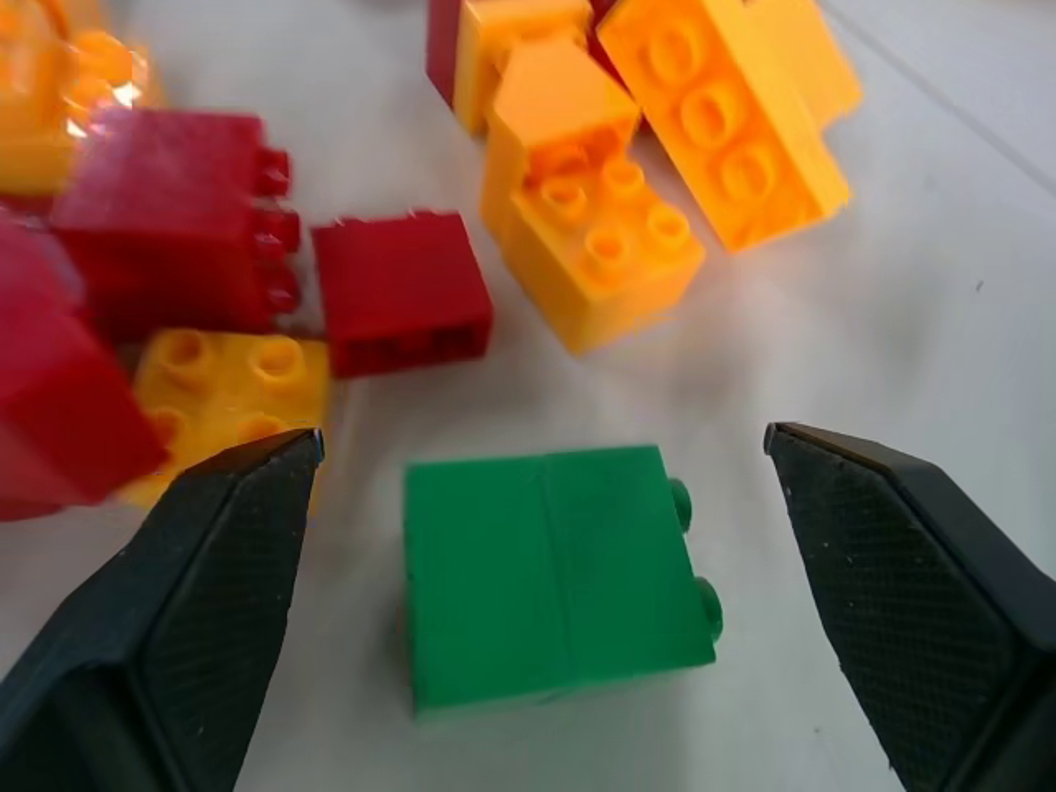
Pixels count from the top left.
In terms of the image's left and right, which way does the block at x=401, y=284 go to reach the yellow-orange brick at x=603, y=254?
Right.
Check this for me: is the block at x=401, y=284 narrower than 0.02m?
No.
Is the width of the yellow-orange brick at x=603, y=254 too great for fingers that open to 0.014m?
Yes.
